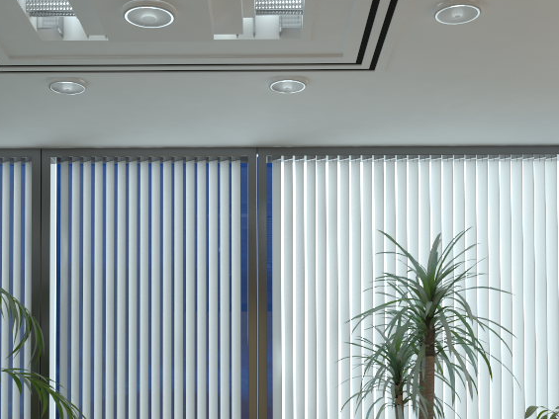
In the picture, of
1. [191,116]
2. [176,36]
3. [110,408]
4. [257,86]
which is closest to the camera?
[176,36]

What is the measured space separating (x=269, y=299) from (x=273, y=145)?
42.3 inches

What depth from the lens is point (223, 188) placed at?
20.8 ft

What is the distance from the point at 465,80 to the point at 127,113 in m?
2.03

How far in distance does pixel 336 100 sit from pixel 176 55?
3.65ft

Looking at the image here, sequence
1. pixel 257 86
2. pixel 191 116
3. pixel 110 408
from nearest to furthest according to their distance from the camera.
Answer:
pixel 257 86 → pixel 191 116 → pixel 110 408

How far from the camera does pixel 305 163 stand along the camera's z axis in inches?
253

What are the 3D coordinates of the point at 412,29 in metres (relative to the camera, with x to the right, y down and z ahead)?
(0.63, -0.84, 4.40)

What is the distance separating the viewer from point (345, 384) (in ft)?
19.9

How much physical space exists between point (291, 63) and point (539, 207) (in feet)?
8.15

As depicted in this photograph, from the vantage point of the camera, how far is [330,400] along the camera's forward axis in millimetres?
6042

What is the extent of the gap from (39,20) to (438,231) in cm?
316

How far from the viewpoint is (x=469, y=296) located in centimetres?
621

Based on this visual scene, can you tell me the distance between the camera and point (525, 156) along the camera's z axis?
6360mm

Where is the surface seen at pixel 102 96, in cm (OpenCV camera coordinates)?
(-103, -65, 526)

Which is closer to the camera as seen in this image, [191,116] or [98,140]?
[191,116]

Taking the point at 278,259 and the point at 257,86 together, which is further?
the point at 278,259

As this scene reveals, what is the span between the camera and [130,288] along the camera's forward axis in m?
6.19

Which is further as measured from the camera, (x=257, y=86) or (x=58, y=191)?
(x=58, y=191)

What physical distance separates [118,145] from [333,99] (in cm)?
170

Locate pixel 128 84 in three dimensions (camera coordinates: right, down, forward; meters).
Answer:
(-0.85, -0.69, 5.07)

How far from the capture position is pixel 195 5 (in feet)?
12.1

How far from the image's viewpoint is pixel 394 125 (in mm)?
5840
